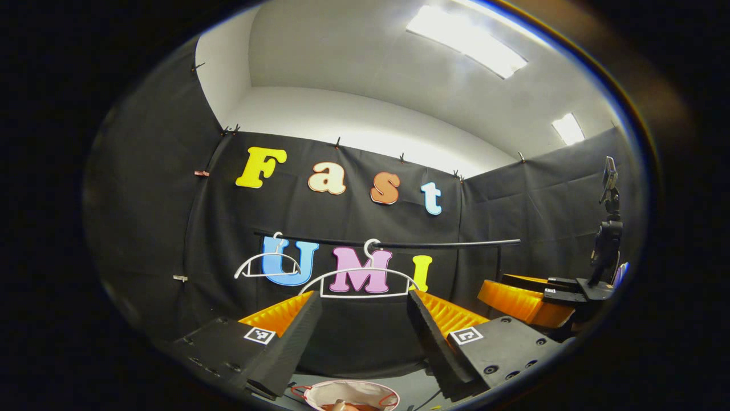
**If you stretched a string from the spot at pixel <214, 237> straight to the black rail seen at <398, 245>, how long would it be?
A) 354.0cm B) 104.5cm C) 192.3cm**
B

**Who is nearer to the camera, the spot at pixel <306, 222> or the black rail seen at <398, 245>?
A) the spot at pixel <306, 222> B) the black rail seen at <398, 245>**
B

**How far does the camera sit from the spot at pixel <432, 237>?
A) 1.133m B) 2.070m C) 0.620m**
A

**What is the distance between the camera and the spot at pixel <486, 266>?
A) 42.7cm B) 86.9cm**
B

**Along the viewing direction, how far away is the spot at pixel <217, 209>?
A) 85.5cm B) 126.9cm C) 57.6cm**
A

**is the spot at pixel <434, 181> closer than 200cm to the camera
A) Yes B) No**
A

